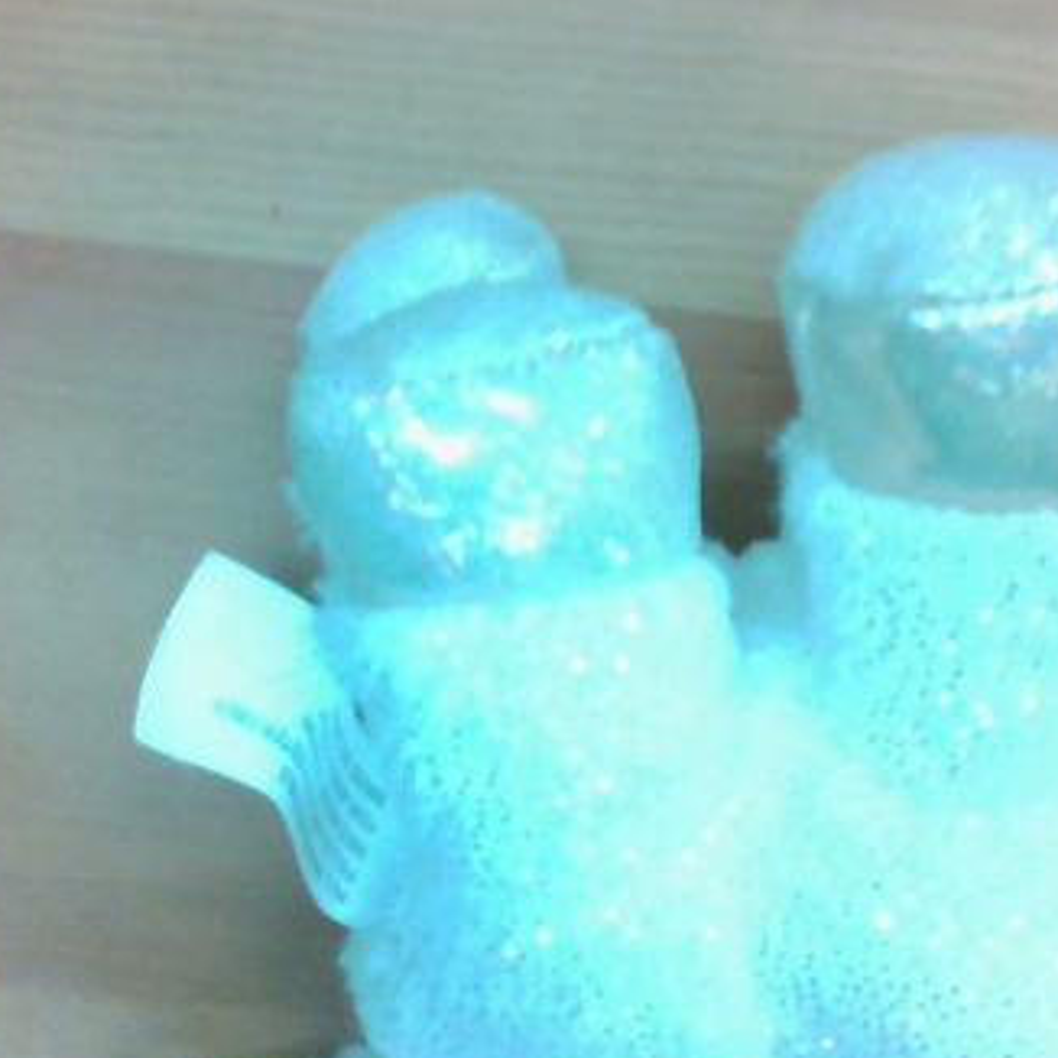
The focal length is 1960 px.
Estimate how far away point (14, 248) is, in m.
0.25
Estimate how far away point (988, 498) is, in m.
0.19
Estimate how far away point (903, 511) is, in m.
0.19
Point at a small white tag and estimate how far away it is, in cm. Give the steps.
Position in the image: (238, 683)
Opposite edges: (201, 767), (293, 595)
Size in the image = √((293 - 201)² + (767 - 595)²) = 195 px
Real size ≈ 2.2 cm
Distance from the camera = focal length · real size / size in the image = 1960 · 2.2 / 195 = 22.1 cm
